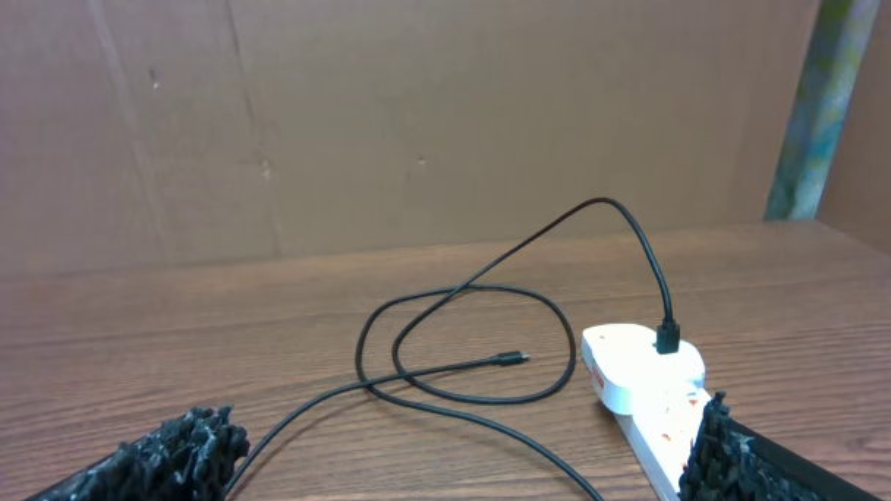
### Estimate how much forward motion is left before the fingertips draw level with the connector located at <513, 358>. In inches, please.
10.2

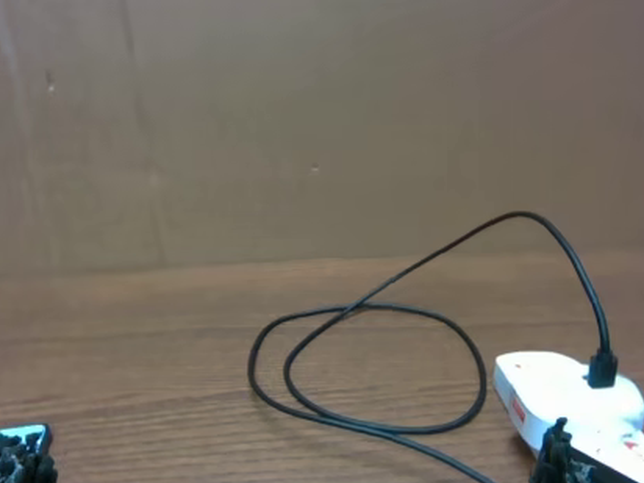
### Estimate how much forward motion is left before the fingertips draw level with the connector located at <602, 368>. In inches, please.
6.8

